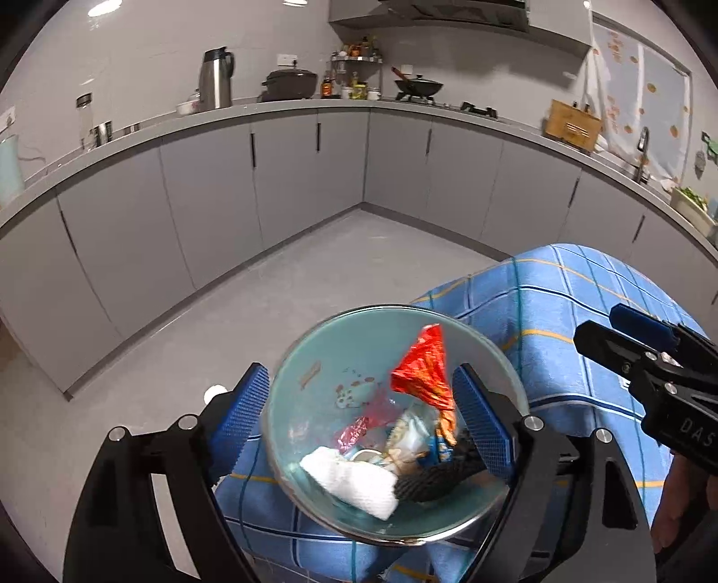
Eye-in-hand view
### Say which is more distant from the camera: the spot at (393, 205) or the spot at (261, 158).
the spot at (393, 205)

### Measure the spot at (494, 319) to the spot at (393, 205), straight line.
about 61 in

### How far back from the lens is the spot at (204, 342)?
about 37 in

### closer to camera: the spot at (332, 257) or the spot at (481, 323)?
the spot at (481, 323)

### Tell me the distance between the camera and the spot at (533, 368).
about 9 in

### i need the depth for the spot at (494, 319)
about 12 in

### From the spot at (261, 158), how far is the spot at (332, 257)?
about 25 in

